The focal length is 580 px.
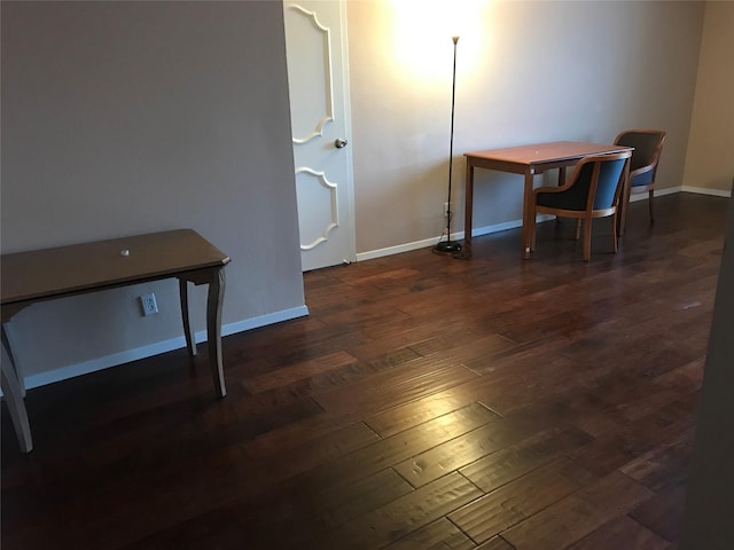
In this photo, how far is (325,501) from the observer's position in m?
1.89

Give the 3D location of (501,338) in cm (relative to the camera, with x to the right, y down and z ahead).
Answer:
(70, 33, 301)

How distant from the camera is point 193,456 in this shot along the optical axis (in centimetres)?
213

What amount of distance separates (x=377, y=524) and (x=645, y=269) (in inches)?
119

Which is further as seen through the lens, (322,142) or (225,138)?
(322,142)

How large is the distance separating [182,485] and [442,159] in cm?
335

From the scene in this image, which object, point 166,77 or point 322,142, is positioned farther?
point 322,142

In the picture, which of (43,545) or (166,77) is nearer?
(43,545)

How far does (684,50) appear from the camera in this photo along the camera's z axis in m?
6.06

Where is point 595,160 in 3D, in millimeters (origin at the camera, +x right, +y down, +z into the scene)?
(1564, -780, 3953)

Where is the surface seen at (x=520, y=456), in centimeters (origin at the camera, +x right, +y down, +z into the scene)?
(55, 65, 208)

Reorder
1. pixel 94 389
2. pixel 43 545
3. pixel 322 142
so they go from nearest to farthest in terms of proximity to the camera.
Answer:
pixel 43 545 < pixel 94 389 < pixel 322 142

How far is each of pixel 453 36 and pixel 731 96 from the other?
3.74 metres

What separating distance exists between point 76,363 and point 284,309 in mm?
1094

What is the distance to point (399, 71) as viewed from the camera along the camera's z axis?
13.7 ft

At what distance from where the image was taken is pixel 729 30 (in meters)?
5.93

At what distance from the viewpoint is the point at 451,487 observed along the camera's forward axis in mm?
1928

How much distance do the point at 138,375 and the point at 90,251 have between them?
0.64m

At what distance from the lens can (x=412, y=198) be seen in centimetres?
455

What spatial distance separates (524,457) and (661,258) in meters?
2.81

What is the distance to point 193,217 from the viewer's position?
2887mm

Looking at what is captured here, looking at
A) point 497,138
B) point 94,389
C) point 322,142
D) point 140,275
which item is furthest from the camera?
point 497,138

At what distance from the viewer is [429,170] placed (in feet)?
15.1
